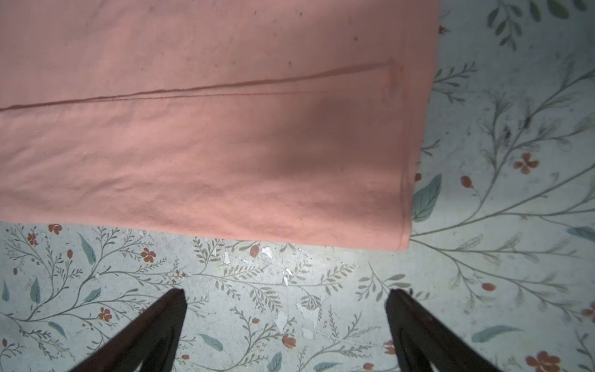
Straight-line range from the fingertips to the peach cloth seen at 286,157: 3.5 in.
